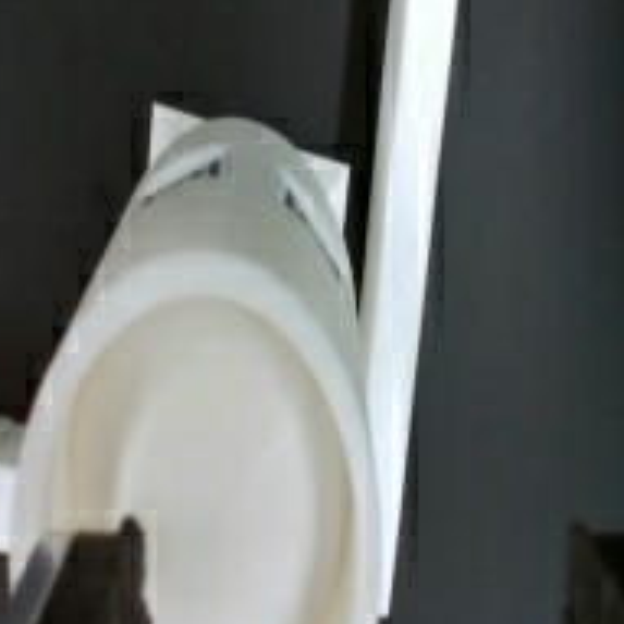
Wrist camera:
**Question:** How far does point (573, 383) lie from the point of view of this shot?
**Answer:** 0.258 m

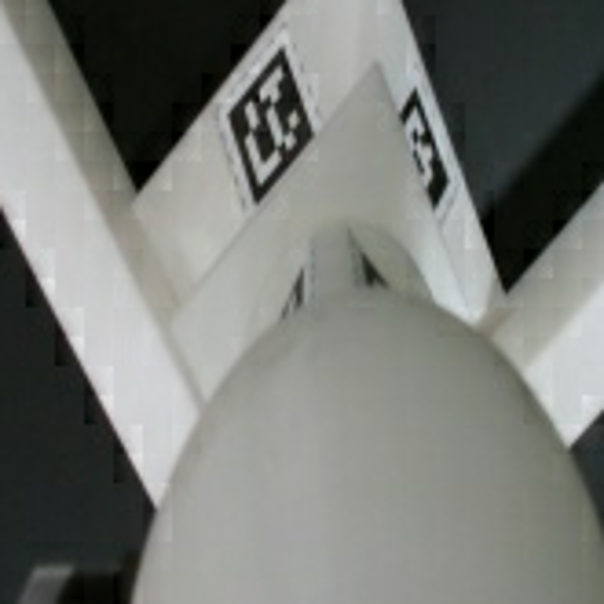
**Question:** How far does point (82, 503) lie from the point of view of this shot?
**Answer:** 0.203 m

